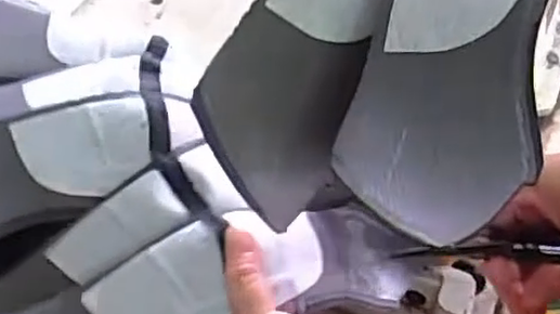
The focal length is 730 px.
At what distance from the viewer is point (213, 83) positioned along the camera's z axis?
31.6 cm

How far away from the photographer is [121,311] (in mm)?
413

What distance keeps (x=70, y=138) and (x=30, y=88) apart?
67 millimetres

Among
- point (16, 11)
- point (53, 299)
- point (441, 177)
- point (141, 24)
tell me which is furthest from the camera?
point (141, 24)

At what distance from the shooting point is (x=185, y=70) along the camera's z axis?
2.447 feet

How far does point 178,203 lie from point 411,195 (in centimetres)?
19.9

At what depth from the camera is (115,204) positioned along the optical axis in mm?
442

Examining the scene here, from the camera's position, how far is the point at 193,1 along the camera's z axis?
2.592 ft

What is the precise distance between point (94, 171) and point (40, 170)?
3.1 cm

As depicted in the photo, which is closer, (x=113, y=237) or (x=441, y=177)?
(x=441, y=177)

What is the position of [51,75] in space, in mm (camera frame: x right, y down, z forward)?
(-153, -56, 502)

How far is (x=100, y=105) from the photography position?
0.460 meters

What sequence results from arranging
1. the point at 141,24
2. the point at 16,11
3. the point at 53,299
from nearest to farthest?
the point at 53,299, the point at 16,11, the point at 141,24

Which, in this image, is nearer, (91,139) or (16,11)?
(91,139)

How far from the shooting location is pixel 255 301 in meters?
0.395

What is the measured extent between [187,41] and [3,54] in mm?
279

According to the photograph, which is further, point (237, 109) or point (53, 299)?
point (53, 299)

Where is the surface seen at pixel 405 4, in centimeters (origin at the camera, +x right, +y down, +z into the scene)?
(5.4, -6.6, 30.8)

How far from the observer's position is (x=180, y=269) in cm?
41.8

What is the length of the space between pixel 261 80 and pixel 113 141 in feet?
0.521

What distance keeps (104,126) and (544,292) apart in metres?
0.280

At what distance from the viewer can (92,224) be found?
441 millimetres

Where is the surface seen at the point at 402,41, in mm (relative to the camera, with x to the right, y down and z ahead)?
(53, -50, 308)
